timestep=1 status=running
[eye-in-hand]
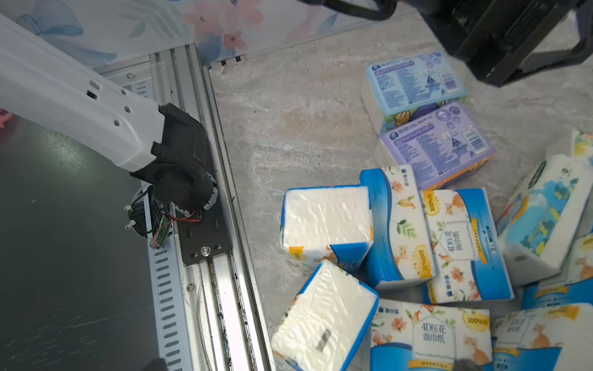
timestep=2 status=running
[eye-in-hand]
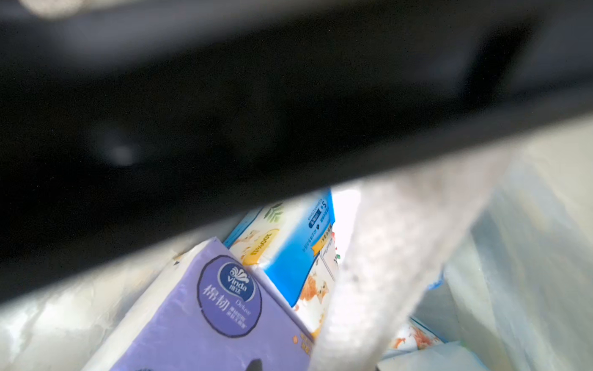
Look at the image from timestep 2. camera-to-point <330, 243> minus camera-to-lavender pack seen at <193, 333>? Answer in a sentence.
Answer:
From the camera, point <330, 243> is more distant than the lavender pack seen at <193, 333> by 9 cm.
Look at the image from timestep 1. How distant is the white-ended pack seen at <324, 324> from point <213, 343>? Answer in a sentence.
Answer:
distance from point <213, 343> to the white-ended pack seen at <324, 324> is roughly 20 cm
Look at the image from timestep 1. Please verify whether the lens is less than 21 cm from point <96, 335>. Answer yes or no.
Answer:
No.
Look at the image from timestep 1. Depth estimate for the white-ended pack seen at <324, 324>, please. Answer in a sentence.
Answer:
From where the picture was taken, the white-ended pack seen at <324, 324> is about 25 cm away.
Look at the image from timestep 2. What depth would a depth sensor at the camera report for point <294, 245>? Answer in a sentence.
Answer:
Relative to the camera, point <294, 245> sits at a depth of 20 cm.
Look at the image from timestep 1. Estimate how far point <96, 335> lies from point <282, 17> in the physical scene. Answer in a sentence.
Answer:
Taking depth into account, point <282, 17> and point <96, 335> are 58 cm apart.
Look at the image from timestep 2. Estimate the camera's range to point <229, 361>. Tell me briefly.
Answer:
The picture puts point <229, 361> at a depth of 14 cm.
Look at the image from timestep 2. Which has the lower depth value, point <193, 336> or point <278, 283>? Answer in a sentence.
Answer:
Between point <193, 336> and point <278, 283>, the one closer to the camera is point <193, 336>.
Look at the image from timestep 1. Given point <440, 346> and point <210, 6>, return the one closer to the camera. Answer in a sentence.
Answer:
Of point <440, 346> and point <210, 6>, the shallower in depth is point <440, 346>.
